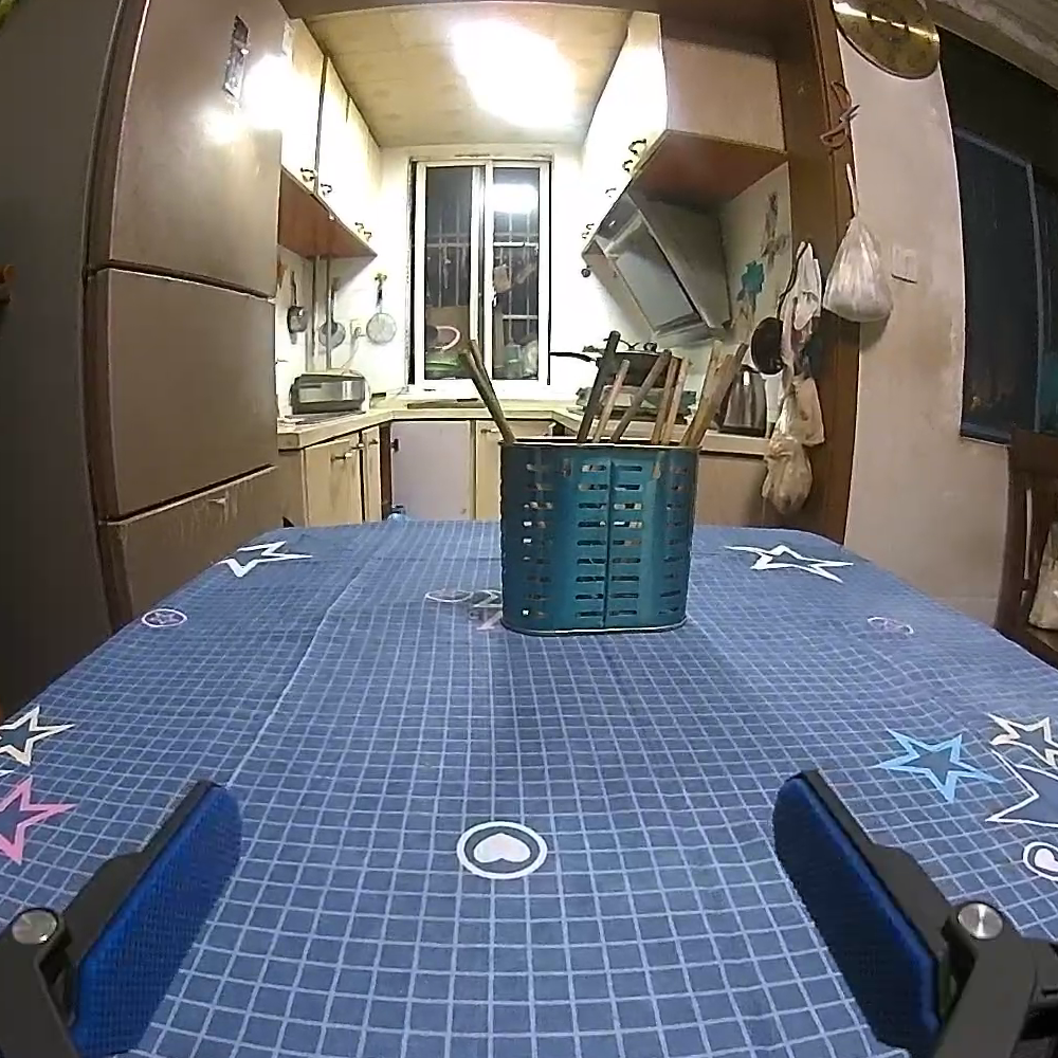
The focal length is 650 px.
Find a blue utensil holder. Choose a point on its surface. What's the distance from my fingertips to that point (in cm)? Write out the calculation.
Where the fingertips would meet: at (507, 777), depth ~ 13.1 cm
Blue utensil holder: at (596, 523), depth ~ 46.0 cm
Ahead = object depth - fingertip depth = 46.0 - 13.1 = 32.9 cm
Right of the fingertips ~ 6.3 cm
Down from the fingertips ~ -9.6 cm
Total distance = sqrt(ahead**2 + right**2 + down**2) = sqrt(32.9**2 + 6.3**2 + (-9.6)**2) = 34.8 cm
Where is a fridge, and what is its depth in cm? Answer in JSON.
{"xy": [108, 159], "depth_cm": 58.6}
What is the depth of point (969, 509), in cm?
143.3
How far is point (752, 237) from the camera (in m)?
1.777
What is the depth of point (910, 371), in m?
1.312
